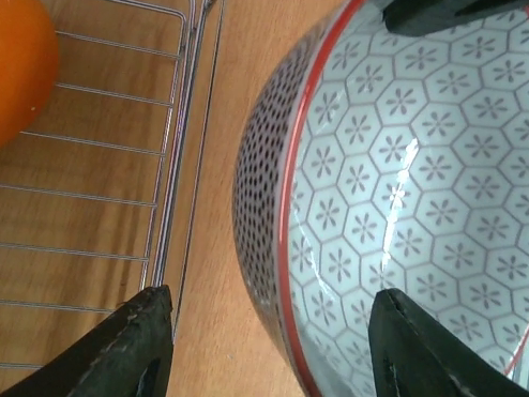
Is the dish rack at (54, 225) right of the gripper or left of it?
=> left
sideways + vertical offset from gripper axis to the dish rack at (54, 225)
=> left by 13.0 cm and down by 6.9 cm
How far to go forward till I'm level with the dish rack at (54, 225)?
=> around 13.2 cm
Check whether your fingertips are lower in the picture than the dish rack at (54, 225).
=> yes
